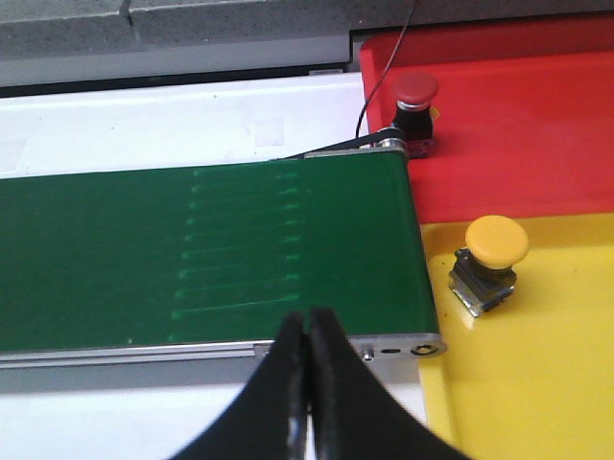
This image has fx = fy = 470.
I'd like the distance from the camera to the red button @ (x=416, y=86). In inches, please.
around 15.4 in

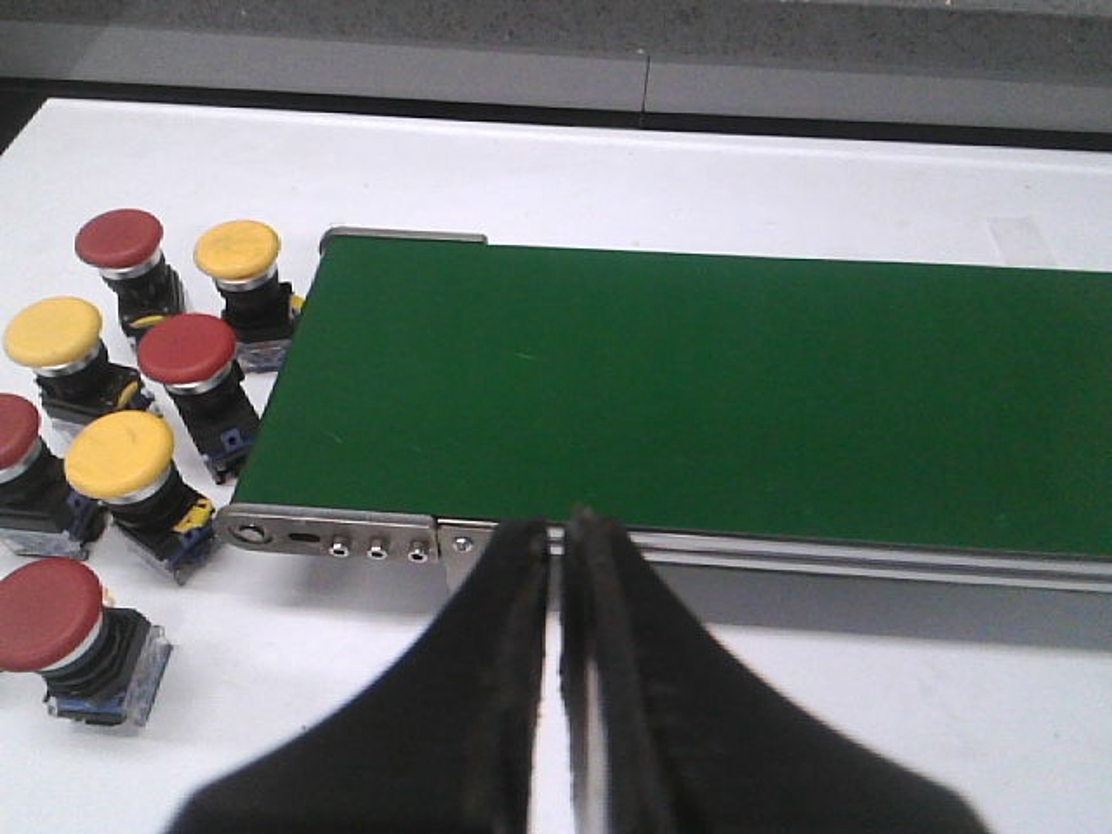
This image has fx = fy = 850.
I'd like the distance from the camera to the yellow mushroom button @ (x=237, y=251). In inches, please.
around 15.3 in

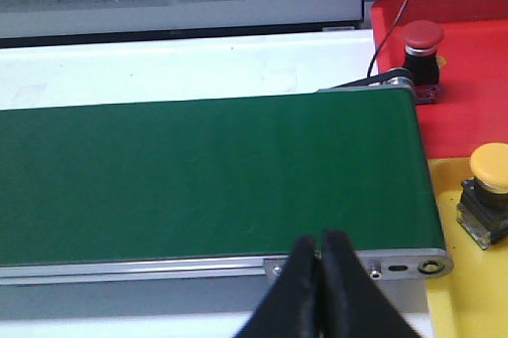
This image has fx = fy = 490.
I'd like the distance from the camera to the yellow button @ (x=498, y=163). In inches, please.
around 12.9 in

